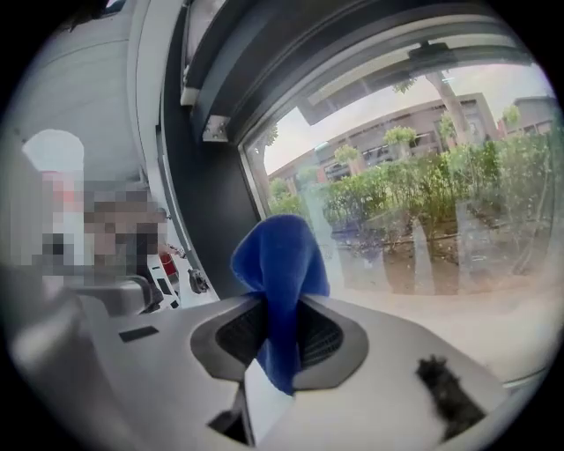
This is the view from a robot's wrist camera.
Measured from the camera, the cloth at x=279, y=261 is 0.094 metres away.
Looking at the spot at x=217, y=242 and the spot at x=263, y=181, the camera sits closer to the spot at x=217, y=242.
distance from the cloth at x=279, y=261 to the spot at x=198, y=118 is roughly 0.205 metres
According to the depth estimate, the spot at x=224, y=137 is 0.190 metres from the camera.
